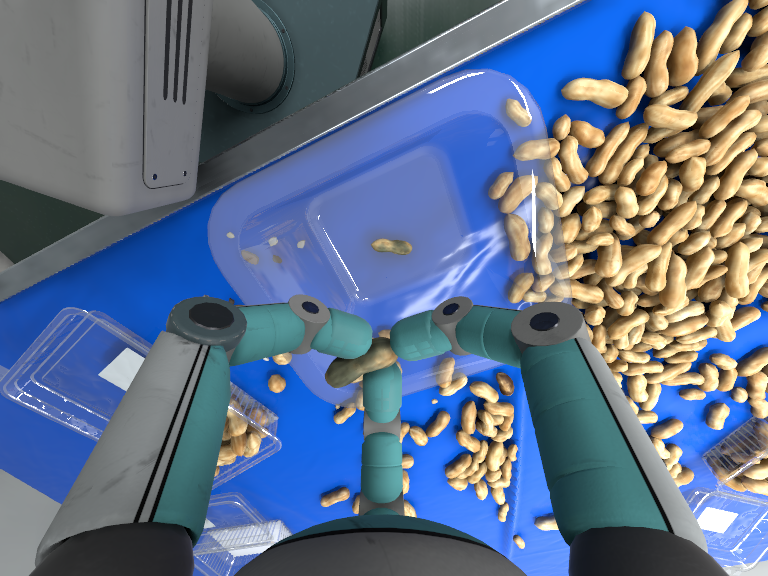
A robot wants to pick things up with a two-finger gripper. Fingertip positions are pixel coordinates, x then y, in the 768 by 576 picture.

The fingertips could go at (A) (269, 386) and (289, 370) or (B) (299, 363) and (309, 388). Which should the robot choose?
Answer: A

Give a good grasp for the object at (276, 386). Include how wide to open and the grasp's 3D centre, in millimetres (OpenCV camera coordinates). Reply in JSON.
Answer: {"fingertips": [[267, 392], [289, 363]], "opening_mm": 58, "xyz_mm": [-126, 108, 333]}

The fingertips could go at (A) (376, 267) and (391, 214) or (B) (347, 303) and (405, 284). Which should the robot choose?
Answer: A

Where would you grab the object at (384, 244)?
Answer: [[388, 259], [395, 226]]

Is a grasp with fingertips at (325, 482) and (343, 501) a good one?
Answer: Yes

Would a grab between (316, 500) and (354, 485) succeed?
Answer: Yes

